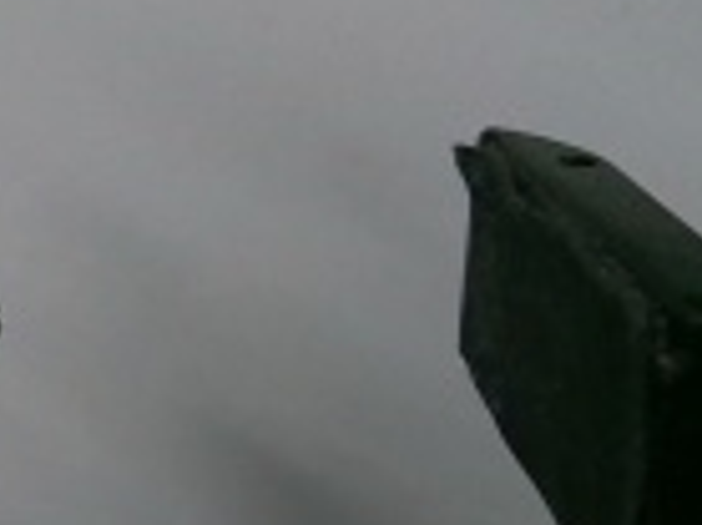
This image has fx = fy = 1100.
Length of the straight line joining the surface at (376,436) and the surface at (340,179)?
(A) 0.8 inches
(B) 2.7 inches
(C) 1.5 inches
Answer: C
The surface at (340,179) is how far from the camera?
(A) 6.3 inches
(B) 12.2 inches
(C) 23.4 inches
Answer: A
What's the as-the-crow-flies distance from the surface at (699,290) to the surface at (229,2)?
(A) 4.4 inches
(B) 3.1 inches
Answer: A
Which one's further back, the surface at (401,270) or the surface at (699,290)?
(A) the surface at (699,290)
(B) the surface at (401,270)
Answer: B
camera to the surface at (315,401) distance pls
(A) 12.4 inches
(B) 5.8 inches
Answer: B
